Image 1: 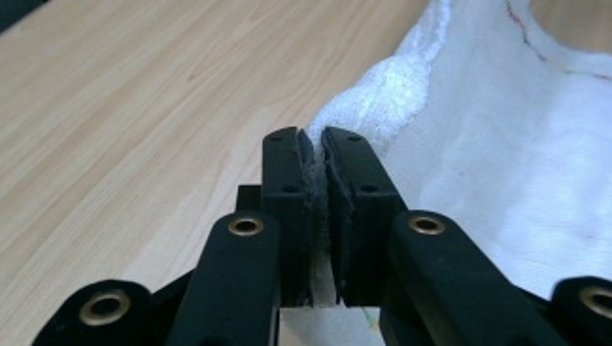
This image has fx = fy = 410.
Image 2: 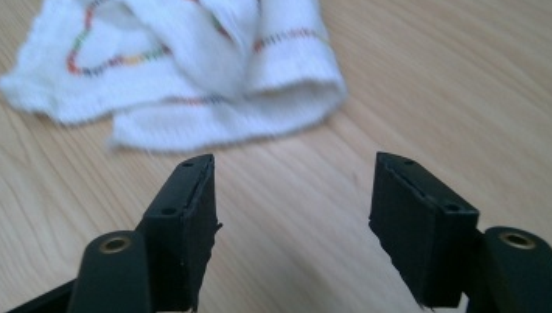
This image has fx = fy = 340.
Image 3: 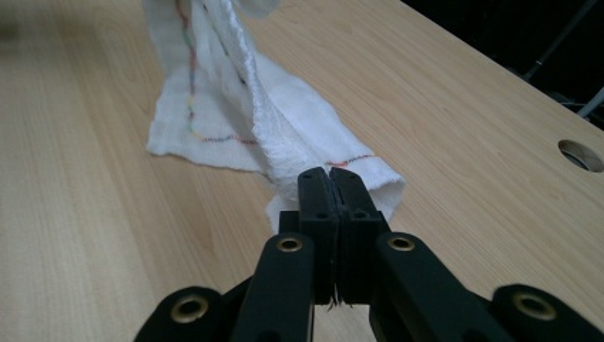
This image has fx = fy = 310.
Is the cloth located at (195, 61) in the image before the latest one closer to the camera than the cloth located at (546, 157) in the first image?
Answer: yes
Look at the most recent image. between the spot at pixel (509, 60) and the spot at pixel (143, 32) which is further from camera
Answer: the spot at pixel (509, 60)
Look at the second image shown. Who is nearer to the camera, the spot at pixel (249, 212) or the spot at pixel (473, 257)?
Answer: the spot at pixel (473, 257)
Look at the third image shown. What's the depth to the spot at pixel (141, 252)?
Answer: 192 mm
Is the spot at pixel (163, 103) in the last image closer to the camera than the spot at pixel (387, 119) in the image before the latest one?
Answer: no
